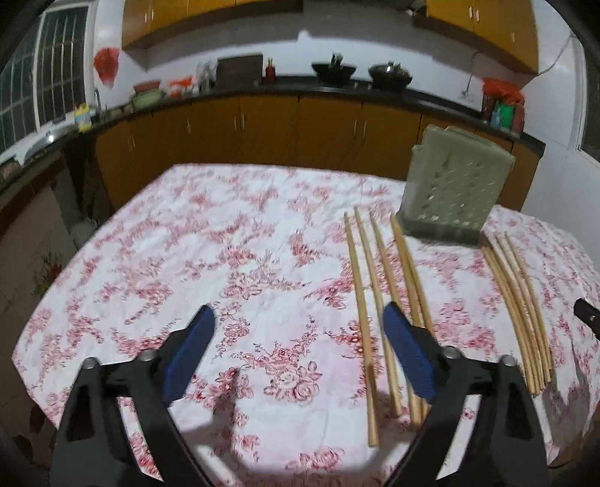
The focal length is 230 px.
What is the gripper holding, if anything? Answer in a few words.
Nothing, its jaws are open
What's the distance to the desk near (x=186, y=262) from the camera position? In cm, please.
Looks like 23.2 cm.
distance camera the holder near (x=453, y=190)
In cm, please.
About 23.2 cm from the camera.
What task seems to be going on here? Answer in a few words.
Sorting or picking up chopsticks
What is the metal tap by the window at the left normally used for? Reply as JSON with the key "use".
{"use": "running water into the sink"}
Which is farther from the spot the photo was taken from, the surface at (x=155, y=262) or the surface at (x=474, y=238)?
The surface at (x=474, y=238) sits farther back.
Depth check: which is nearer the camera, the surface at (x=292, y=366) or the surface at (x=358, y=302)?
The surface at (x=292, y=366) is the nearer one.
